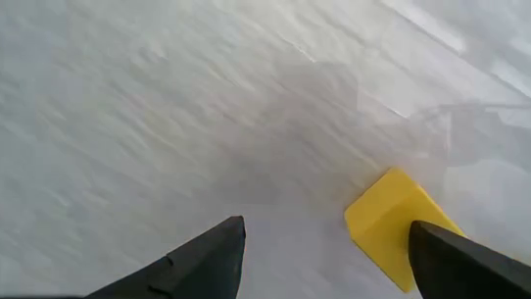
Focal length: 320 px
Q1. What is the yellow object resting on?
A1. A pale grey surface

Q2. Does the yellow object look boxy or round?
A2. Boxy, with flat sides

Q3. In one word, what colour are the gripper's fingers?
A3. Black

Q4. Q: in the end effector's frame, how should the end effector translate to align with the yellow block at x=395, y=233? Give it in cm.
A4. 2.2 centimeters right; 0.0 centimeters down

